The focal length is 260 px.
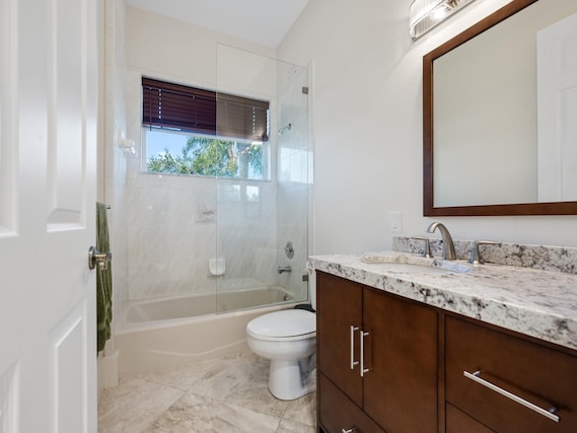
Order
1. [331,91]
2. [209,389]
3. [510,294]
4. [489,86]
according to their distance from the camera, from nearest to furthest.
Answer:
[510,294]
[489,86]
[209,389]
[331,91]

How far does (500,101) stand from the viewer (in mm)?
1093

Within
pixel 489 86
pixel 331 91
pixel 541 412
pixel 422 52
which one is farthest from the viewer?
pixel 331 91

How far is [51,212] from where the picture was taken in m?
0.52

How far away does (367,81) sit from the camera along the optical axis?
66.4 inches

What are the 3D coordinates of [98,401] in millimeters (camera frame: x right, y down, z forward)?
(-1099, 1066, 1474)

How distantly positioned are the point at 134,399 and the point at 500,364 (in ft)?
6.00

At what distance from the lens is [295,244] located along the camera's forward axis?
246 cm

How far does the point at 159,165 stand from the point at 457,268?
245 centimetres

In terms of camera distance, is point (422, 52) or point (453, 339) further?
point (422, 52)

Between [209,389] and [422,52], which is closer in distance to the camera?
[422,52]

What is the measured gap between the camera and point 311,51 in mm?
2305

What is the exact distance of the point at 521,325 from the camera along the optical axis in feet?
1.77

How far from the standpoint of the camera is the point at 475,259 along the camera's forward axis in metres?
1.07

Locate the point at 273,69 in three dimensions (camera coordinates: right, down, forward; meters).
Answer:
(-0.15, -1.43, 2.56)

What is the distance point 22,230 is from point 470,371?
3.09 ft

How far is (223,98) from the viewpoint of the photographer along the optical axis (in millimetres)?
2382

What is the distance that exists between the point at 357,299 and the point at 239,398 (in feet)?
3.64

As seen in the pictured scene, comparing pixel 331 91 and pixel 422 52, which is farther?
pixel 331 91

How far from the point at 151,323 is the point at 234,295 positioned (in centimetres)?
67

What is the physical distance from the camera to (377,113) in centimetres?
162

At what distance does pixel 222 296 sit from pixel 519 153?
2093 millimetres

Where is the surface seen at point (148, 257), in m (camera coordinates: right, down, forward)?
(-1.29, 0.37, 2.36)
